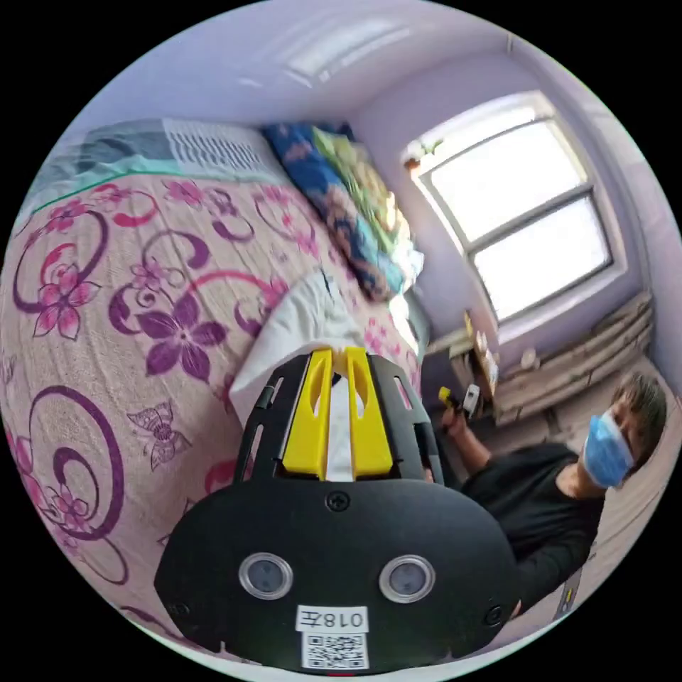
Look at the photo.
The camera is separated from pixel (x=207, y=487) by 7.5 inches.
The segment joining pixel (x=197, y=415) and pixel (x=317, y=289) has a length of 15.8 inches.
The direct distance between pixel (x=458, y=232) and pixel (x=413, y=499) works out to 58.6 inches.
